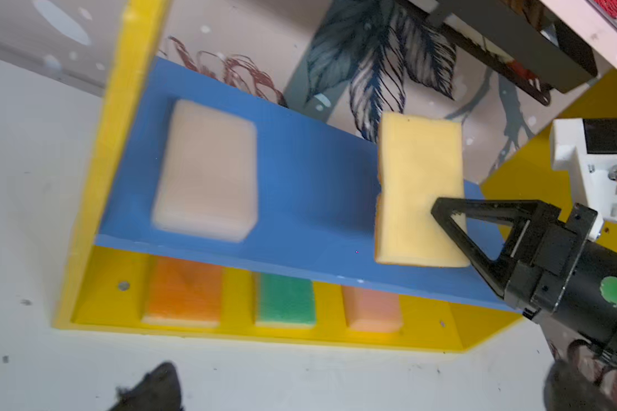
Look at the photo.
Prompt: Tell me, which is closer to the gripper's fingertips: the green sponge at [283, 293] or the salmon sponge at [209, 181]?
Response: salmon sponge

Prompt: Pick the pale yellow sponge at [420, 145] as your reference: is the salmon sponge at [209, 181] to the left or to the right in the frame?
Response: left

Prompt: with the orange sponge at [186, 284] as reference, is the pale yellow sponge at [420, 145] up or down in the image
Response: up

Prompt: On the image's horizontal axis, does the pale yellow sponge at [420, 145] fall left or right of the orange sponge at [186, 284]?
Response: right

